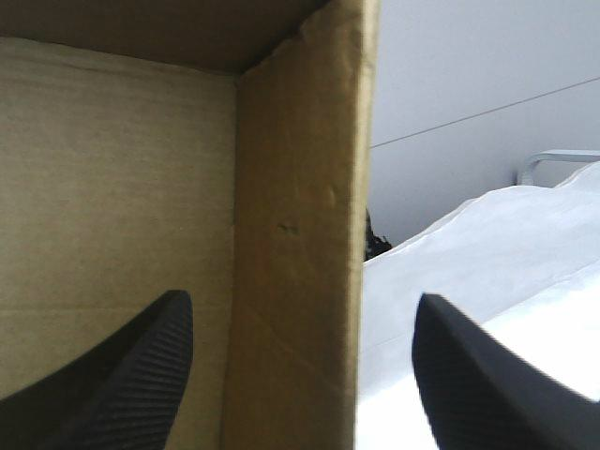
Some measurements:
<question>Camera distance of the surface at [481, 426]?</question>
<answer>Approx. 8.3 centimetres</answer>
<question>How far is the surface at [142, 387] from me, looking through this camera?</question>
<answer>Approx. 8.8 centimetres</answer>
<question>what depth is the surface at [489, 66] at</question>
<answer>Approx. 47.4 centimetres</answer>
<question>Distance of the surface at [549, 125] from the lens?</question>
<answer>Approx. 51.1 centimetres</answer>
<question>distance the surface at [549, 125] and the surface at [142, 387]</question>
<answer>Approx. 53.4 centimetres</answer>
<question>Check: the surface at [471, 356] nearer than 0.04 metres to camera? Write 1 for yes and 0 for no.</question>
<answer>0</answer>
